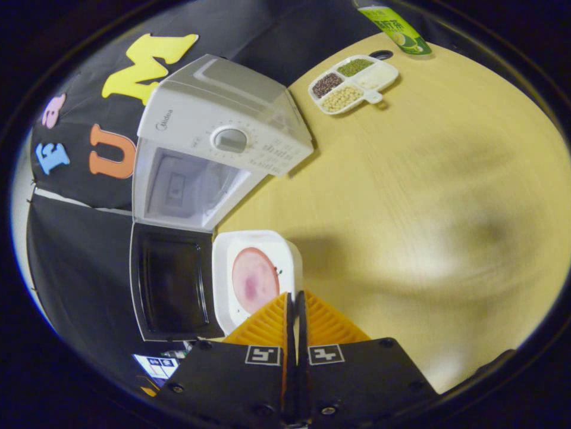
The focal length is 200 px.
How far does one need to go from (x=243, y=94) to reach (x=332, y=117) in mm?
143

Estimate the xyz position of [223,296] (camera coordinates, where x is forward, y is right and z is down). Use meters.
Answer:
(0.241, -0.089, 0.133)

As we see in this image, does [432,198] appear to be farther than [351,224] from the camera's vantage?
No

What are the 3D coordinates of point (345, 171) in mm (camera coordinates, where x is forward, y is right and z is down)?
(234, 78, -63)

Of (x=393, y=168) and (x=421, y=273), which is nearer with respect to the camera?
(x=421, y=273)

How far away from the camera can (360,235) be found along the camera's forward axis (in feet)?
0.67

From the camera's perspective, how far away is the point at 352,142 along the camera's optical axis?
230mm

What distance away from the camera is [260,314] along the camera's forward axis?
0.11 meters

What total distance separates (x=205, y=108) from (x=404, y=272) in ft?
0.91

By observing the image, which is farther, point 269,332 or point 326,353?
point 269,332

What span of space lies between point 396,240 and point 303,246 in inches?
5.35

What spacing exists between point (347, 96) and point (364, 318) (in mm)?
343

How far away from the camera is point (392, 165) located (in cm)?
18.4

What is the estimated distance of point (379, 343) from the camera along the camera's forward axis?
6.0cm

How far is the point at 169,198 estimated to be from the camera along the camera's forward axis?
42.9 cm

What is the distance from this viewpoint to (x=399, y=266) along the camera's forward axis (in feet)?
0.53

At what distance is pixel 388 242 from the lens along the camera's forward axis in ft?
0.58

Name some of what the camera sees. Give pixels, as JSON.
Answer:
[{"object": "green bottle", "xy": [397, 27]}, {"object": "white tray", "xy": [254, 277]}]
